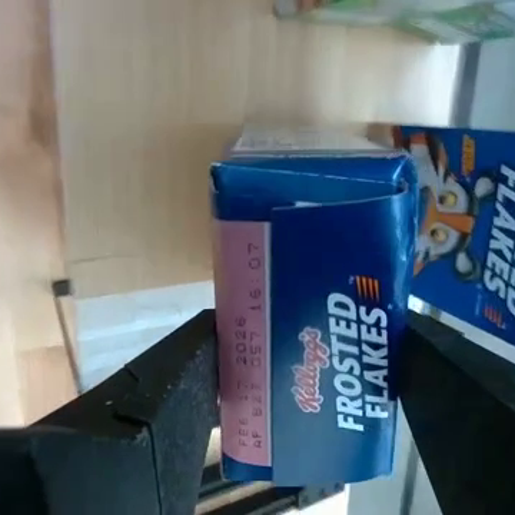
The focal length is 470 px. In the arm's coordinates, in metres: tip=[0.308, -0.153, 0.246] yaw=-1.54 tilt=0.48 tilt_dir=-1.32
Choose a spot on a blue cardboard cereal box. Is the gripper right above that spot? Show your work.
Blue cardboard cereal box: at (311, 309)
Spot straight below the gripper: (318, 332)
Error right in the picture ~ -0.011 m
Error up in the picture ~ 0.013 m
Picture right, in the arm's axes = (cos(yaw), sin(yaw)) = (cos(-1.54), sin(-1.54)) = (0.031, -1.000)
Picture up, in the arm's axes = (-sin(yaw), cos(yaw)) = (1.000, 0.031)
Move = error right * picture right + error up * picture up = -0.011 * (0.031, -1.000) + 0.013 * (1.000, 0.031) = (0.013, 0.011) m
New position = tip + move = (0.308, -0.153) + (0.013, 0.011) = (0.321, -0.142) m
Length of the move = sqrt(0.013**2 + 0.011**2) = 0.017 m
Lined up (within 0.02 m)? 0.017 < 0.02, so yes
